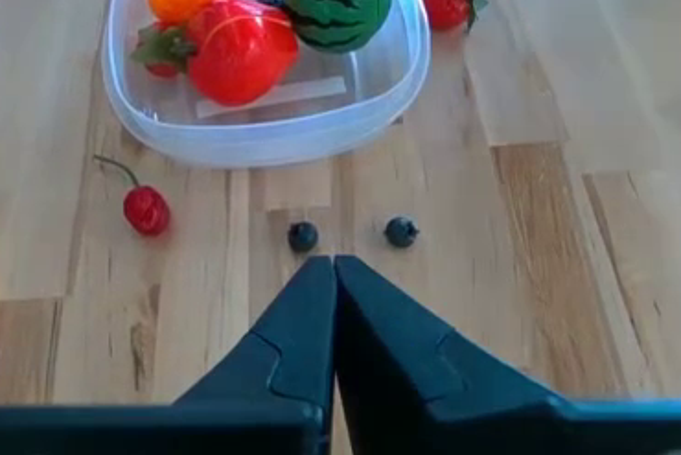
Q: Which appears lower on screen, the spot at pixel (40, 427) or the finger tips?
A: The spot at pixel (40, 427)
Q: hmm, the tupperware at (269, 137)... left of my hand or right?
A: Left
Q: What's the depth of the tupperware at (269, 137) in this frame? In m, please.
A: 0.307m
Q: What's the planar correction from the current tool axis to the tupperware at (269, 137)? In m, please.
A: 0.016m to the left / 0.032m down
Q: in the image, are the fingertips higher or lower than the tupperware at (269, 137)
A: Lower
